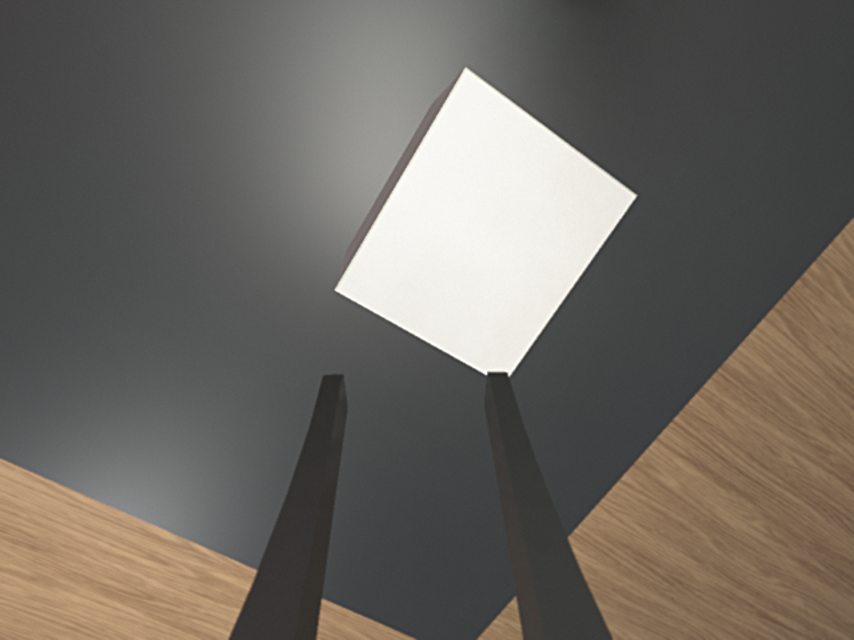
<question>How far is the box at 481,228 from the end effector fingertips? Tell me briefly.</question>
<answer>0.087 metres, roughly.</answer>
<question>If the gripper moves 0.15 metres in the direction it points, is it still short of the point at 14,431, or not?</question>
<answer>No.</answer>
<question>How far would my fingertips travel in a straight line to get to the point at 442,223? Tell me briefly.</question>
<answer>About 0.084 metres.</answer>
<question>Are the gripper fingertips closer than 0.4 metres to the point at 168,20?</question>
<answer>Yes.</answer>
